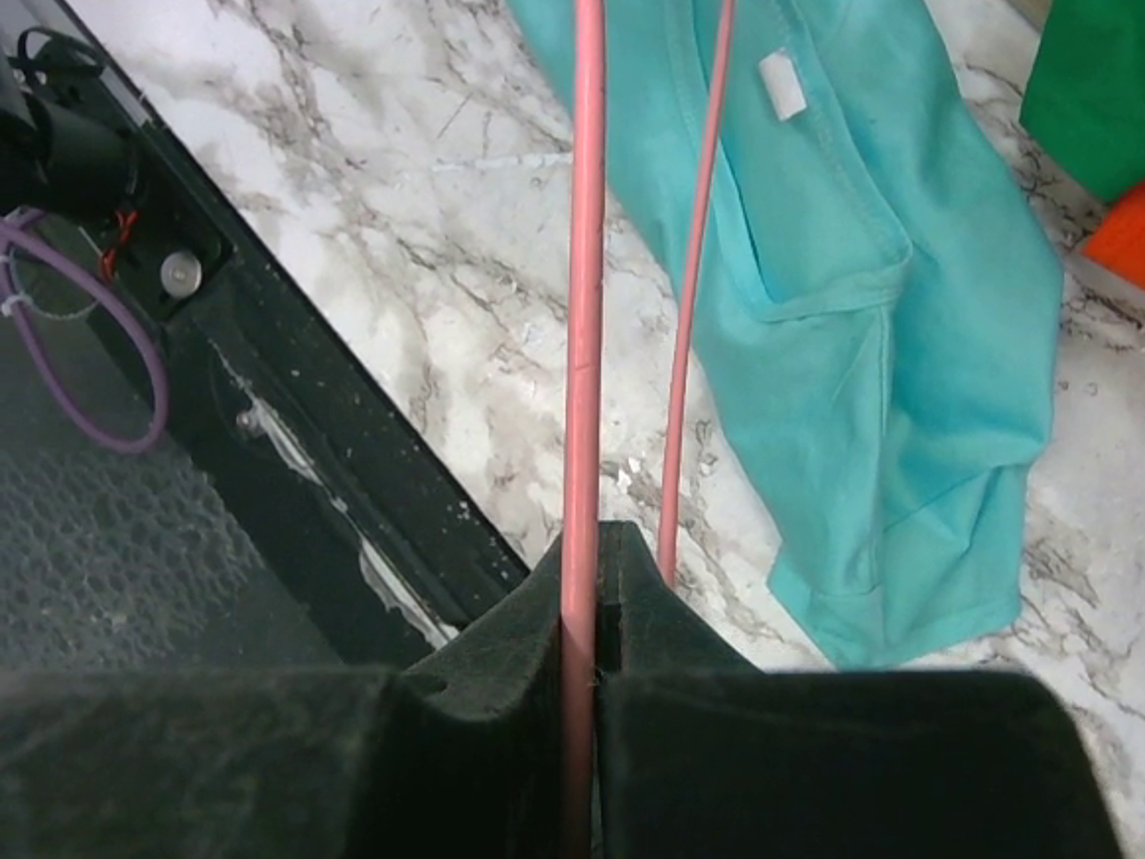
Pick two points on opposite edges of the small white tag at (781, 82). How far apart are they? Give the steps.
Actual span ≈ 2.9 cm
Endpoints: (771, 54), (794, 115)
Apparent span = √((794 − 771)² + (115 − 54)²) = 65 px
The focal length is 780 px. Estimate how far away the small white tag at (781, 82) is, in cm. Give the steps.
Depth = focal length × actual span ÷ apparent span = 780 × 2.9 ÷ 65 = 34.8 cm
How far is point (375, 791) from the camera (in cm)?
3.1
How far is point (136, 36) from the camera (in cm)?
49.4
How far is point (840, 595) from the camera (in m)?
0.323
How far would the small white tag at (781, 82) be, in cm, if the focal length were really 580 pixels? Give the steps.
Depth = focal length × actual span ÷ apparent span = 580 × 2.9 ÷ 65 = 25.9 cm
